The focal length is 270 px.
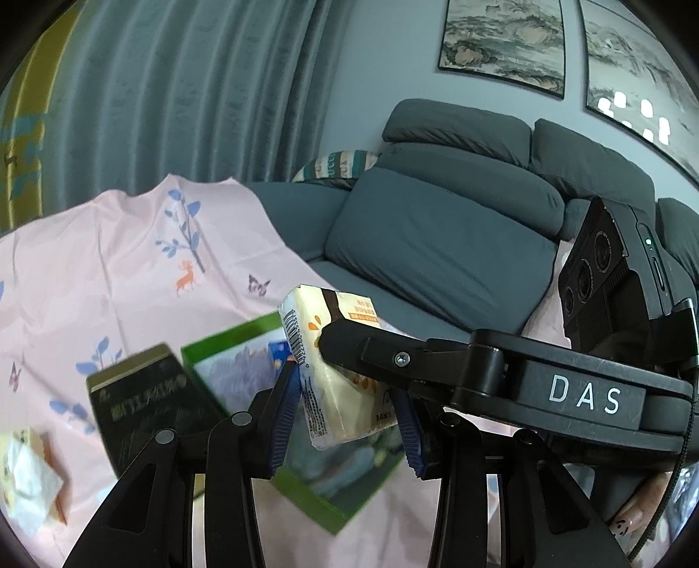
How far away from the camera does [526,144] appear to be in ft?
2.19

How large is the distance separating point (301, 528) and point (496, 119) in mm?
1154

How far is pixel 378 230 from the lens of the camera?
76.6cm

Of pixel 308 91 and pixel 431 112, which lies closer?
pixel 431 112

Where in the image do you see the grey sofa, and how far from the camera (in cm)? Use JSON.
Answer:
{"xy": [437, 236], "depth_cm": 69.4}

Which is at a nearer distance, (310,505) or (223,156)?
(310,505)

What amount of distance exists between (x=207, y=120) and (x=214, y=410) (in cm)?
108.2

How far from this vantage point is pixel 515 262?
602 millimetres

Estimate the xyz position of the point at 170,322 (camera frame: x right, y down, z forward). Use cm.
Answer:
(-32.0, 4.2, 41.2)

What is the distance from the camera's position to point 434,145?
2.616 ft

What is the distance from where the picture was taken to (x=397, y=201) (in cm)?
76.7

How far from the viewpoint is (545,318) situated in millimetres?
495

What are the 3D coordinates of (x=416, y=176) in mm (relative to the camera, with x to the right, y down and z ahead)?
(231, -410, 815)

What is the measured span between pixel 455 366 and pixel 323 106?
1495 millimetres

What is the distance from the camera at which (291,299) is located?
0.12 m

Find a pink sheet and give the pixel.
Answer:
(109,271)

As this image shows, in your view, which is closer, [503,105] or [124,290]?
[124,290]

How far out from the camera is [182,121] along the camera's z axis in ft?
2.33

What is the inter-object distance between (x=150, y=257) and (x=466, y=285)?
2.459 ft

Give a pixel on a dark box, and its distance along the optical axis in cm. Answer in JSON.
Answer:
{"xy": [144, 406], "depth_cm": 18.1}
